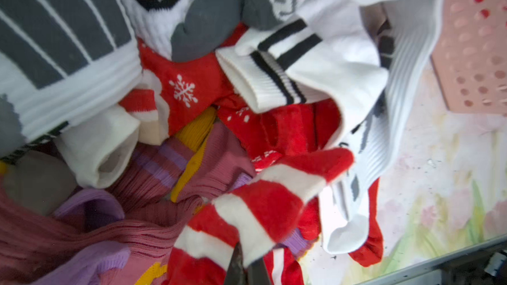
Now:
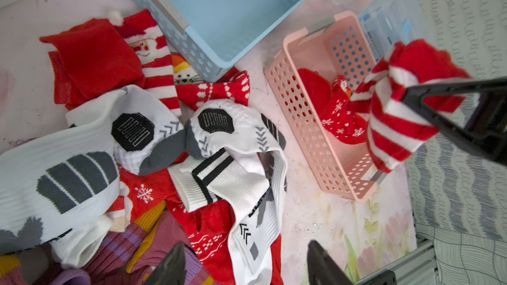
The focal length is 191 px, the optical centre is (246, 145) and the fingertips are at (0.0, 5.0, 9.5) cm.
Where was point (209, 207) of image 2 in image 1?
[287, 111]
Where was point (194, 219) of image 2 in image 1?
[265, 129]
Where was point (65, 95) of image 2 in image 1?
out of view
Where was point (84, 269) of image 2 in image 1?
[108, 191]
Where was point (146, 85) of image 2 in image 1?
out of view
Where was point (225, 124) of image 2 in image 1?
out of view
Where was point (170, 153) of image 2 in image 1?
[219, 18]
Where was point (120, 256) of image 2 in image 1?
[161, 180]
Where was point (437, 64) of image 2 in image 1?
out of view
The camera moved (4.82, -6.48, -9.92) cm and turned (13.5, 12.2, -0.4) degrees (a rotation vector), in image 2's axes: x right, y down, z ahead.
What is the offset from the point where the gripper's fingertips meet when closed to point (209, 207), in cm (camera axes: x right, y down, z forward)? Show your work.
Match in image 1: (287, 111)
Lens distortion: small, but non-square pixels can throw off triangulation
Depth ~ 24.9 cm
Right of the camera ~ -4.9 cm
Down from the camera ~ 7.6 cm
From the fingertips = (right, down, depth) - fingertips = (-4.9, 7.6, 24.9) - (0.0, 5.0, 9.5) = (-4.9, 2.6, 15.4) cm
Would the fingertips close on that exact spot? no
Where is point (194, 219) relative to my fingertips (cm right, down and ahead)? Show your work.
Match in image 1: (265, 129)
Lens distortion: small, but non-square pixels can throw off triangulation
Depth ~ 25.4 cm
Right of the camera ~ -6.9 cm
Down from the camera ~ 9.3 cm
From the fingertips = (right, down, depth) - fingertips = (-6.9, 9.3, 25.4) - (0.0, 5.0, 9.5) = (-6.9, 4.3, 15.9) cm
Would the fingertips close on that exact spot? no
